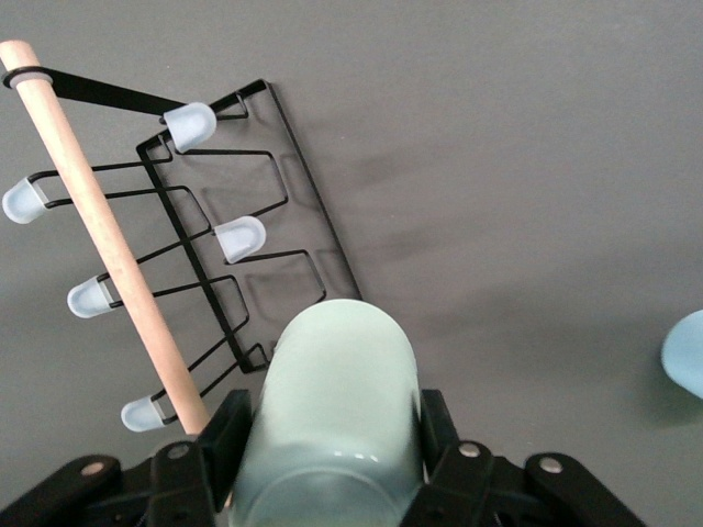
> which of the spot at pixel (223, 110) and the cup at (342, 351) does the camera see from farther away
spot at pixel (223, 110)
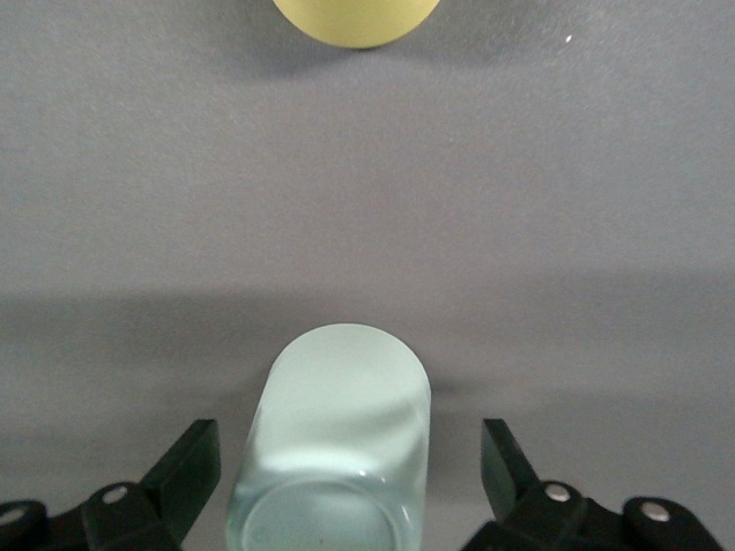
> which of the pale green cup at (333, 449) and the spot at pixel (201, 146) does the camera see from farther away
spot at pixel (201, 146)
